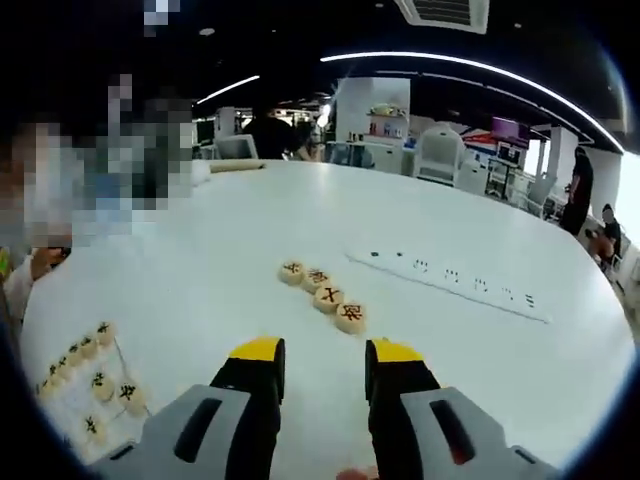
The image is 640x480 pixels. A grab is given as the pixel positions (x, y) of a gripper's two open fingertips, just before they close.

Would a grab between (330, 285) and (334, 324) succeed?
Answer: No

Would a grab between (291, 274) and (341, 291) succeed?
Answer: No

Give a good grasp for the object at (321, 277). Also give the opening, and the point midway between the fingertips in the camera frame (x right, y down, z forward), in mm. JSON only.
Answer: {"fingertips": [[293, 312], [340, 272]], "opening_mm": 74, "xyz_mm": [-5, 48, 205]}

